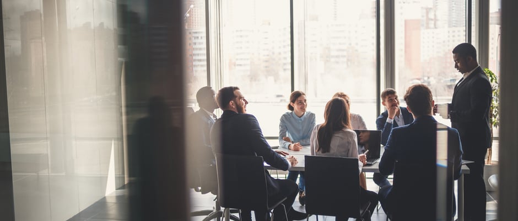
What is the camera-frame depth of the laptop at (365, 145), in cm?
357.2
